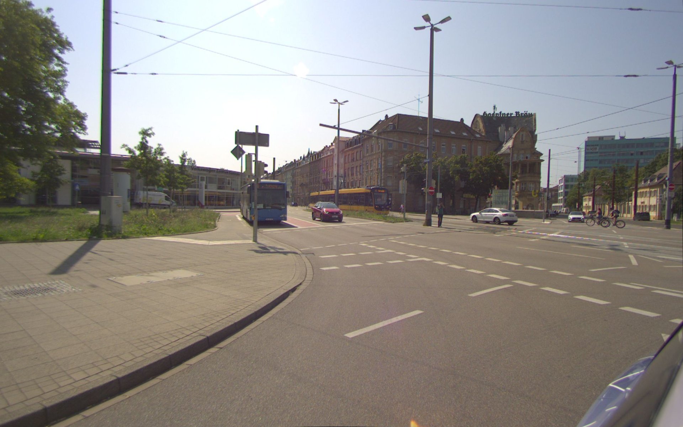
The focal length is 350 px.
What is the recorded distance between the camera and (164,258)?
9.06 meters

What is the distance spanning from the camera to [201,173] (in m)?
65.3

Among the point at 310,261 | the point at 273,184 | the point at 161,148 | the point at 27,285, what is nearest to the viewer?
the point at 27,285

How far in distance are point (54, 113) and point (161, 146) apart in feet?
40.2

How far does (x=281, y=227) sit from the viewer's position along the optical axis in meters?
21.6

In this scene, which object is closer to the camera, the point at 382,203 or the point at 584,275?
the point at 584,275

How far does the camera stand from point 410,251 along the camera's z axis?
11.6m

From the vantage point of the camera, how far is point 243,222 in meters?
24.3

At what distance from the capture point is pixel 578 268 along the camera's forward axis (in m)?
8.67

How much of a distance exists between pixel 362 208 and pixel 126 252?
34.0 meters

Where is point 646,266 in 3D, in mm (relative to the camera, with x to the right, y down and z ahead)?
(7946, 1412, 9061)

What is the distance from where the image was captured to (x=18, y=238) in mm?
10504

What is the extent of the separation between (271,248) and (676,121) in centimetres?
3789

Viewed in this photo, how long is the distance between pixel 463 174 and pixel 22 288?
68.4 metres

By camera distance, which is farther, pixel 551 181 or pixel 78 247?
pixel 551 181

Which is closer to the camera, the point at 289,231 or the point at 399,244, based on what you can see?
the point at 399,244

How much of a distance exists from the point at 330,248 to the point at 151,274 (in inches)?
247

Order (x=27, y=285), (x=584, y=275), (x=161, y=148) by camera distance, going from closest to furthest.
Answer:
1. (x=27, y=285)
2. (x=584, y=275)
3. (x=161, y=148)

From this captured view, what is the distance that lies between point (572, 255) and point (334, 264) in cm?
760

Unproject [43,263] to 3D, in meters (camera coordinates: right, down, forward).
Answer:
(-6.35, 1.13, 7.65)

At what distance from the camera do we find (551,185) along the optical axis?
6901 centimetres

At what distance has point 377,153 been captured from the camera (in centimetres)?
7301

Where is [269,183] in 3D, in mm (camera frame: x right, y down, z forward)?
(-4589, -1669, 23880)
